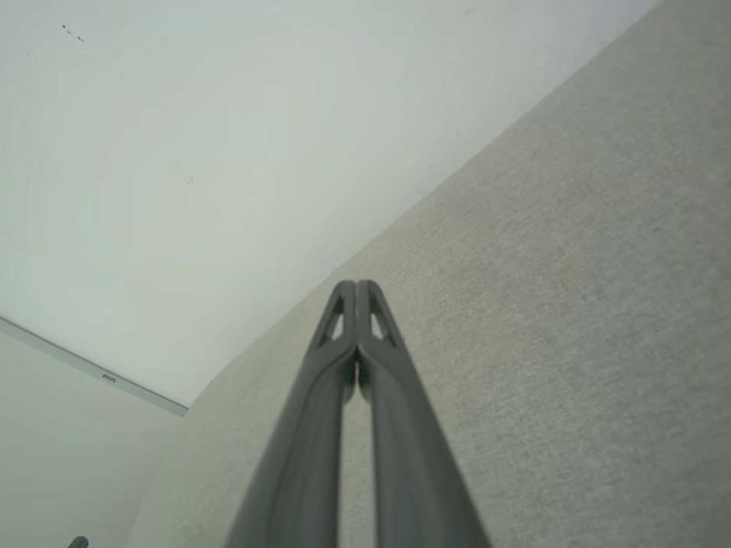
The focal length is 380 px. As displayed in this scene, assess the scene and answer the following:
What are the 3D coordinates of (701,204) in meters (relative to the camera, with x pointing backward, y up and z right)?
(-0.189, 0.036, 0.173)

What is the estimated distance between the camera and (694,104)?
226 millimetres

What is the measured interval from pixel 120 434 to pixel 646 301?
1273 mm

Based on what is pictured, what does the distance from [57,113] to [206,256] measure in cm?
34.5

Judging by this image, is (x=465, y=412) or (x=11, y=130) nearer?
(x=465, y=412)

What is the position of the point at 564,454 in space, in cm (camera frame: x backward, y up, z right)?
(-17.5, -8.4, 9.3)

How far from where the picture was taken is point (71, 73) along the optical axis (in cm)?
55.5

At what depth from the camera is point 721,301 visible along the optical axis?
6.33 inches

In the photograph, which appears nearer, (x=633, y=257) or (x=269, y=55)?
(x=633, y=257)

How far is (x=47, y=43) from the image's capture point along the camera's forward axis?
529 mm

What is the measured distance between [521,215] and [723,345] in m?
0.159

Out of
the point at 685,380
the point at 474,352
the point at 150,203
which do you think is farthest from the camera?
the point at 150,203

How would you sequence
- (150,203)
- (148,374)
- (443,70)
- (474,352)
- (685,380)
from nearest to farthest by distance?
(685,380) < (474,352) < (443,70) < (150,203) < (148,374)

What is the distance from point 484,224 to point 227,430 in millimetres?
430

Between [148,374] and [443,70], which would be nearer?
[443,70]

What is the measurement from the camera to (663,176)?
21.5cm

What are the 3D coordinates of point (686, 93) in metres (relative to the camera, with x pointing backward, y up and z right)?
(-0.236, 0.117, 0.208)

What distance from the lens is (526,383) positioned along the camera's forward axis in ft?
0.679

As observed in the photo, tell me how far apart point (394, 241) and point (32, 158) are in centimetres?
69.4

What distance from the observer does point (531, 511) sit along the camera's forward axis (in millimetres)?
172

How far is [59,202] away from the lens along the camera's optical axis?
2.272 ft

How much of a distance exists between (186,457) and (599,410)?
1.978 ft

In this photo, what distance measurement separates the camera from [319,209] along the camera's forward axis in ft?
2.215
